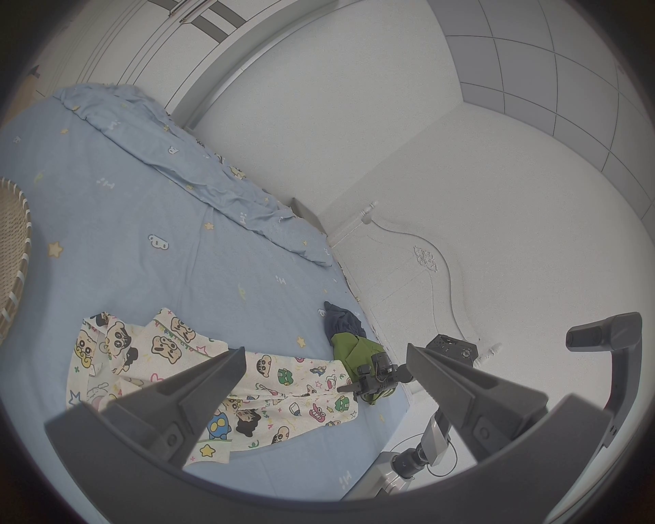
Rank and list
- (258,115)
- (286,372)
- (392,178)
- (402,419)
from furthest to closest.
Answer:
(392,178) → (258,115) → (402,419) → (286,372)

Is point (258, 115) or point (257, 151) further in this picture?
point (257, 151)

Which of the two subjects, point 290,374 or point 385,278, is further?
point 385,278

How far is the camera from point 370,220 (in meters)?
1.495

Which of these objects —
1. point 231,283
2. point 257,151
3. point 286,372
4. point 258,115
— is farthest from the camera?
point 257,151

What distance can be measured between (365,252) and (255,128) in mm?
1396

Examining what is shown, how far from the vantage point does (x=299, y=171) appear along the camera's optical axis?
5.323 ft

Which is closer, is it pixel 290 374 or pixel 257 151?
pixel 290 374

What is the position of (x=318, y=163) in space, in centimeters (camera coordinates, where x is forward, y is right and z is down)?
(162.7, -8.1, -98.6)

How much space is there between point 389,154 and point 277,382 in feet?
7.228

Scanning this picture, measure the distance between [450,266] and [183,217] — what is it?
4.384 ft

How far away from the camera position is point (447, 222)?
1.106 m

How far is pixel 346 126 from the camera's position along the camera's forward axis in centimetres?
142.1

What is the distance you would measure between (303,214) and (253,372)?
1391mm

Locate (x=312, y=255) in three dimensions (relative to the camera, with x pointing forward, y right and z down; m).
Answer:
(0.992, -0.080, -0.036)

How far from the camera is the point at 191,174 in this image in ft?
1.642

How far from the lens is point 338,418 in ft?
1.277

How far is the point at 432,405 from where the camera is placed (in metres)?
0.687

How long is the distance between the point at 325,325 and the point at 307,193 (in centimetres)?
153.5

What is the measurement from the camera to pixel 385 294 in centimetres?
116.7

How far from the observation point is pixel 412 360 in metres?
0.086

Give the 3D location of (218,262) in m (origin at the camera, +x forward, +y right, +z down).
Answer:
(0.441, -0.299, 0.002)

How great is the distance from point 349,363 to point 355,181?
1.844 meters
